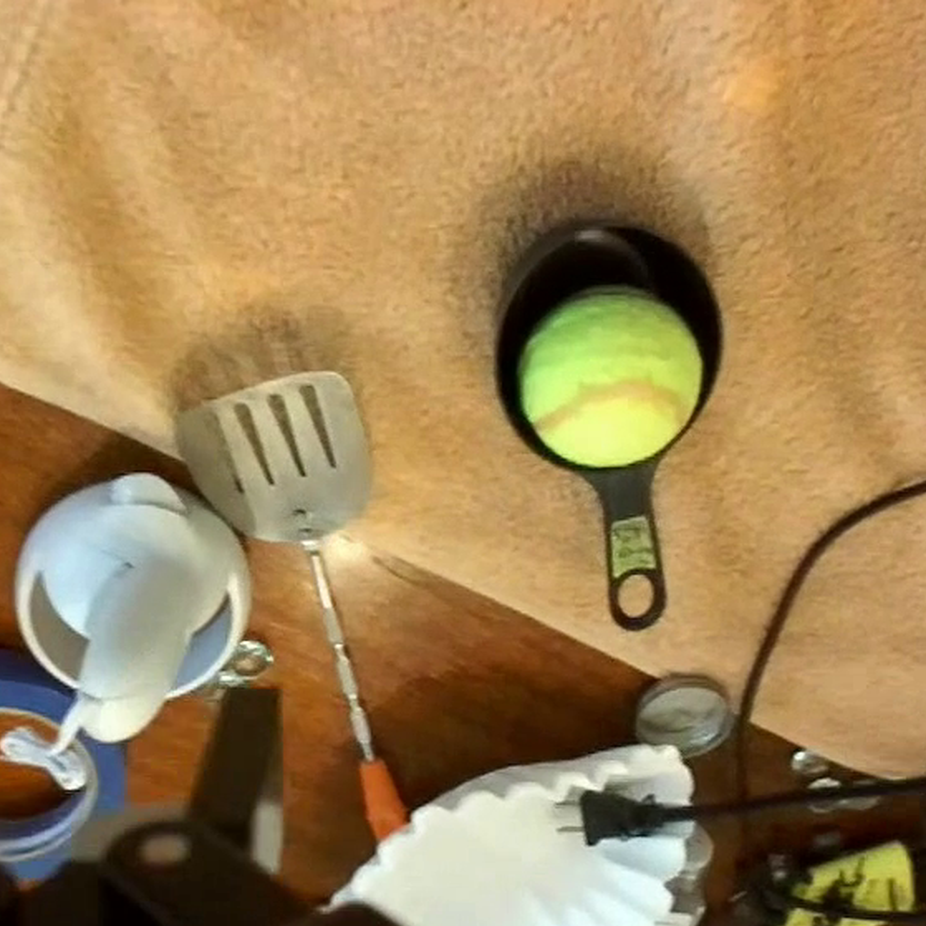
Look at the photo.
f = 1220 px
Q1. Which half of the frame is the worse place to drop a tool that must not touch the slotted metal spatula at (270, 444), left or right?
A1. left

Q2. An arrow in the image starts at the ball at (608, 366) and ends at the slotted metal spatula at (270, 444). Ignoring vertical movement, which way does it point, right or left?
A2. left

